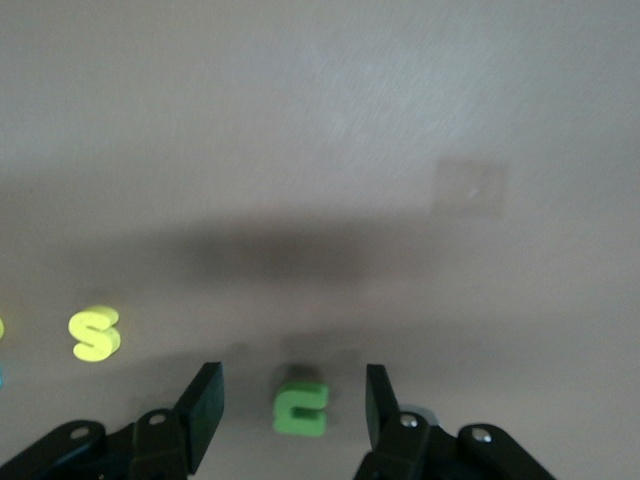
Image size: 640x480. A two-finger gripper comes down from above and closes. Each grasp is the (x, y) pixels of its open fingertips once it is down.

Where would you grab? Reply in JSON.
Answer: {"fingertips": [[252, 400], [350, 408]]}

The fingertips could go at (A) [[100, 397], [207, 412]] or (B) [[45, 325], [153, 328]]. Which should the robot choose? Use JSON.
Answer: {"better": "B", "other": "misses"}

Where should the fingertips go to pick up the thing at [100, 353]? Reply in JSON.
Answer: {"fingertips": [[57, 328], [141, 333]]}

